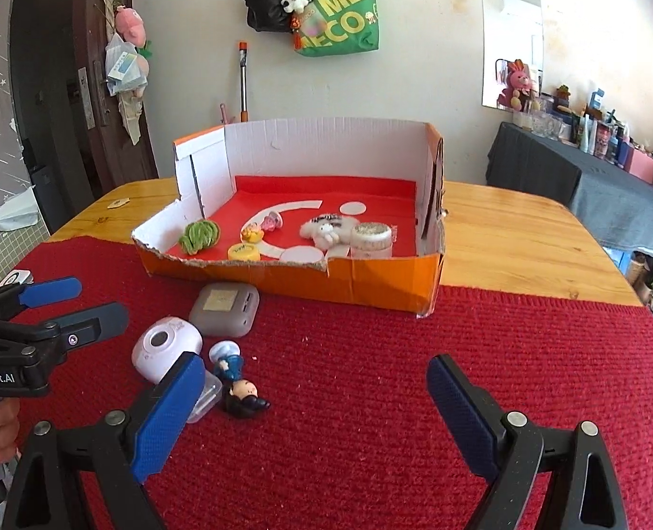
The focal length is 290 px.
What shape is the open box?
The open box is rectangular.
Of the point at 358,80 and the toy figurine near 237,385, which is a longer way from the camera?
the point at 358,80
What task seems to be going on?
Robot grippers seem to be sorting or packing small items on the table.
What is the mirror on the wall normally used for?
It is used for looking at your reflection.
